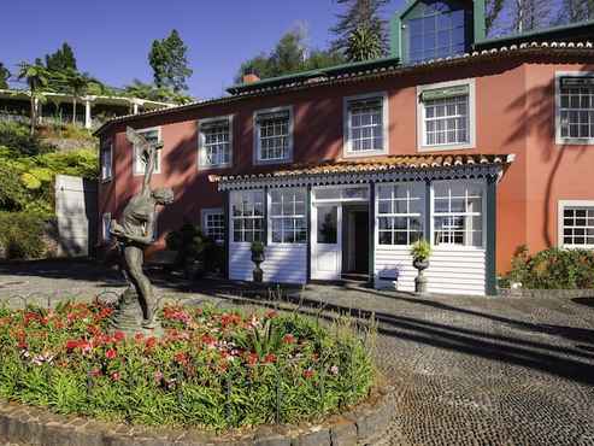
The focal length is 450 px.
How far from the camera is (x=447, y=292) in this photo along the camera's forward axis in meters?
11.5

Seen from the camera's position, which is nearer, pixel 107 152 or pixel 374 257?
pixel 374 257

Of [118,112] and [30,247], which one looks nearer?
[30,247]

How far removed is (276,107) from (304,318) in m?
11.1

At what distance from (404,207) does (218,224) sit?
24.1ft

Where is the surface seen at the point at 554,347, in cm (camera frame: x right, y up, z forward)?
(368, -178, 667)

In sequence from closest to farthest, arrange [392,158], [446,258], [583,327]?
[583,327] < [446,258] < [392,158]

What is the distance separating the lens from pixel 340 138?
14.8 meters

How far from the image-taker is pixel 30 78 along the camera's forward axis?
106 ft

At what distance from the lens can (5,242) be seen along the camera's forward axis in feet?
65.3

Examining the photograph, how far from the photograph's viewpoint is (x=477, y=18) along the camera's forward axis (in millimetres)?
15955

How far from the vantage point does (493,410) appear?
14.5ft

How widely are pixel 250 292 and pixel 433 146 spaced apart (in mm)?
6884

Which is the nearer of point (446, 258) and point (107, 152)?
point (446, 258)

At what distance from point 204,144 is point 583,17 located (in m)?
27.0

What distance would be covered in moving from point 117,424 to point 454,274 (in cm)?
961

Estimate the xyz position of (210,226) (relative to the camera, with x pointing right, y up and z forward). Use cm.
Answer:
(-326, -11, 1689)

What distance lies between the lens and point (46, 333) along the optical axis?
16.8ft

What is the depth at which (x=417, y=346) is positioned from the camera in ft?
21.7

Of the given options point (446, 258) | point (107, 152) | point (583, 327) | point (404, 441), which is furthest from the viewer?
point (107, 152)

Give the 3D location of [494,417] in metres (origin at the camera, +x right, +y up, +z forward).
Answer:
(1.81, -1.79, 4.26)

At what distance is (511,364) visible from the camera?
5.84 meters

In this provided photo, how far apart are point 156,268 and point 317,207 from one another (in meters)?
6.46
